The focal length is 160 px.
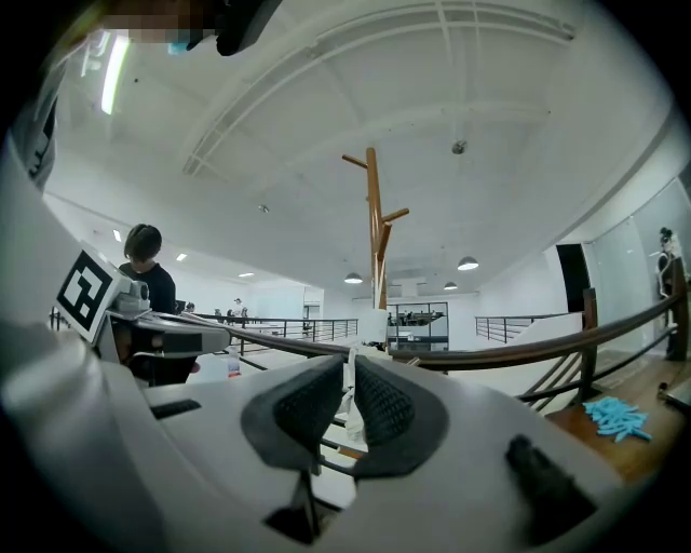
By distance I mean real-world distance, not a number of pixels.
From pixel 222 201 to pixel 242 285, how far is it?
3.970 meters

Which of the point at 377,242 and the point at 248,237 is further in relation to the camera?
the point at 248,237

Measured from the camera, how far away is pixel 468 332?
5949 mm

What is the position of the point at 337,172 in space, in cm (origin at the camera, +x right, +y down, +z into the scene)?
(-17.3, -188.9, 266.6)

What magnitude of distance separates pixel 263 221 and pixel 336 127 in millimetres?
2877

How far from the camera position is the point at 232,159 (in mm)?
2220

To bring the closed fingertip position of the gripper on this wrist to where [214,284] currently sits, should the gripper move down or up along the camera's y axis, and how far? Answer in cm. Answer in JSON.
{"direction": "down", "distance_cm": 27.7}

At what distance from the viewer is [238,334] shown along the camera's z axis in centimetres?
114.4

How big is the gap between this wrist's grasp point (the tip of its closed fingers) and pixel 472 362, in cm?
74.9

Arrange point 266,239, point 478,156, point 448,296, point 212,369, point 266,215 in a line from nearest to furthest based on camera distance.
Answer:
point 212,369
point 478,156
point 266,215
point 266,239
point 448,296

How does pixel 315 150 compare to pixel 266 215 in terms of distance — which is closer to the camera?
pixel 315 150

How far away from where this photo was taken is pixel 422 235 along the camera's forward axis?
4187mm

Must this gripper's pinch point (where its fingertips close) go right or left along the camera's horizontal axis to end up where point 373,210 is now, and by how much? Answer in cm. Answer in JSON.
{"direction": "right", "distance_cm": 7.9}

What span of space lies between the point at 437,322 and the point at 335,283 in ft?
16.447

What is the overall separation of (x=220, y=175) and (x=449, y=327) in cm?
916.5

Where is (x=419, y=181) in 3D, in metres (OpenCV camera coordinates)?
(1.371, -1.780, 2.682)

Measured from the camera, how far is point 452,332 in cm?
623.0

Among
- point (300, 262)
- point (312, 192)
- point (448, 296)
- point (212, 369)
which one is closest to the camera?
point (212, 369)

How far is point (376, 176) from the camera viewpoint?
1.511 ft

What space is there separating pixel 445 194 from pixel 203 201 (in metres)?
5.321

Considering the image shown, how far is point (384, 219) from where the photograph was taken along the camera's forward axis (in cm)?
42.3

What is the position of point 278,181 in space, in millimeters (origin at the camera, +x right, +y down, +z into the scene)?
(-1374, -1879, 2846)

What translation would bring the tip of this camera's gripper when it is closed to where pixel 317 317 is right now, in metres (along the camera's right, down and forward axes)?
(-1.191, 1.646, 6.462)

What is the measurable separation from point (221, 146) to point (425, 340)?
9116mm

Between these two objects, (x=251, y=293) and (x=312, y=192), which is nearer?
(x=312, y=192)

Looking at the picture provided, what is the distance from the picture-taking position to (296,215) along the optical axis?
12.536 feet

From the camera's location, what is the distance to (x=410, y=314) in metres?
7.313
